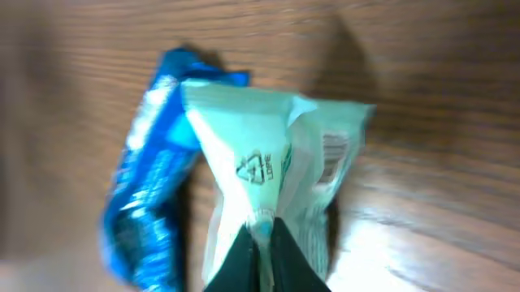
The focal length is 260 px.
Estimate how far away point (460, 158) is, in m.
0.11
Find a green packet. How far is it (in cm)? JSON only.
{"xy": [282, 139], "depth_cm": 9.0}
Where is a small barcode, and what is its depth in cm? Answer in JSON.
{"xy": [335, 141], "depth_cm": 11.2}
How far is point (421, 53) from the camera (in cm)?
10.9
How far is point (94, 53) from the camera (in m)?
0.22
